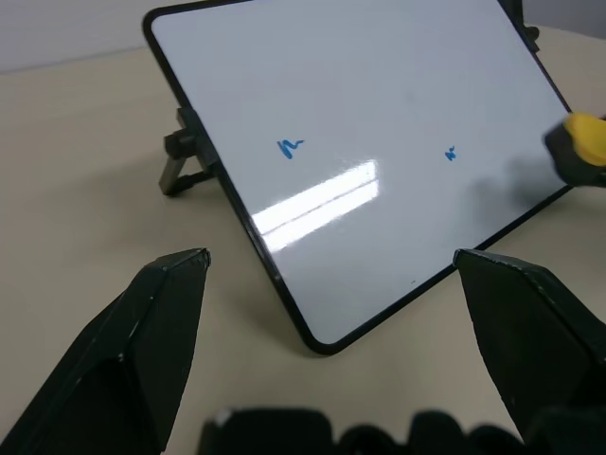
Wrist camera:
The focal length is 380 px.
From the camera's viewpoint, the closer of the surface at (515,182) and the surface at (592,170) is the surface at (592,170).
The scene depth at the surface at (530,90) is 11 inches.
The distance from the camera to the surface at (161,282) is 3 inches.
Seen from the camera, the surface at (471,235) lies at a depth of 9 inches.
Taking depth into account, the surface at (592,170) and the surface at (161,282) are 9 inches apart.
The surface at (515,44) appears at a camera distance of 12 inches.
